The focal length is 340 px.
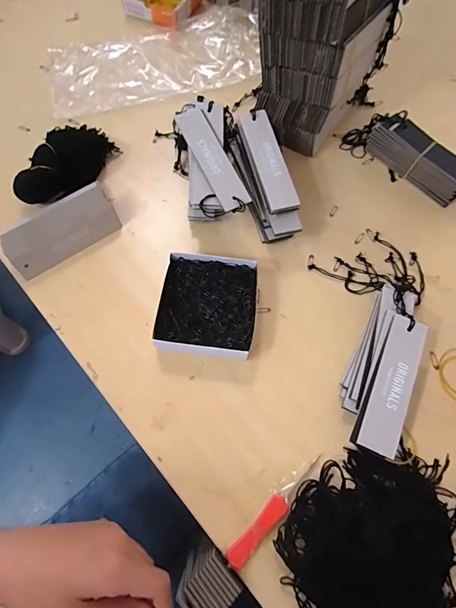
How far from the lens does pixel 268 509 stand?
29.2 centimetres

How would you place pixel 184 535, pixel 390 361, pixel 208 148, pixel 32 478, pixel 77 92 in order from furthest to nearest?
1. pixel 32 478
2. pixel 77 92
3. pixel 184 535
4. pixel 208 148
5. pixel 390 361

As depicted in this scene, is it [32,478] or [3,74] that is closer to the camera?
[3,74]

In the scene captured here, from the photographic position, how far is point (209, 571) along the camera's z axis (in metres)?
0.269

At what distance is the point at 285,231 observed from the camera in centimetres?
37.7

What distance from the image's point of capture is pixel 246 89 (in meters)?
0.521

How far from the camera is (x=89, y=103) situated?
1.640 feet

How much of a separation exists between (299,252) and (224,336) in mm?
144

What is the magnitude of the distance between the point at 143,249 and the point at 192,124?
0.148 metres

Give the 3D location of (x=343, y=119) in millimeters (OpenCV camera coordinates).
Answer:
(166, -268, 510)

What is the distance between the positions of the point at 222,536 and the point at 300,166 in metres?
0.429

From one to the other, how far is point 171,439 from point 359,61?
0.471 meters

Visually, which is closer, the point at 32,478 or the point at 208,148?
the point at 208,148

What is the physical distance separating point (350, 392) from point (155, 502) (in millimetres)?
293

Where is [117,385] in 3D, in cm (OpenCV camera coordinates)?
(-11.1, 8.3, 33.7)

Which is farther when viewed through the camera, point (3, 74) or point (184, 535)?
point (3, 74)

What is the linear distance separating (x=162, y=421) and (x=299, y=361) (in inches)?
5.87

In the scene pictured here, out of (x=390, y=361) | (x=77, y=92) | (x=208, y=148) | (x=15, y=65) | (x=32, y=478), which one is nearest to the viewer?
(x=390, y=361)

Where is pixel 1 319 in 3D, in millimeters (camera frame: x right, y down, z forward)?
(-731, 51, 1058)

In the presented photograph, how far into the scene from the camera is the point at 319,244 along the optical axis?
414 mm

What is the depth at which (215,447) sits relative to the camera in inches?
12.47

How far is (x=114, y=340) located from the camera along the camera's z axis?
1.172ft

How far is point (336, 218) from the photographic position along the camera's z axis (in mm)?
431
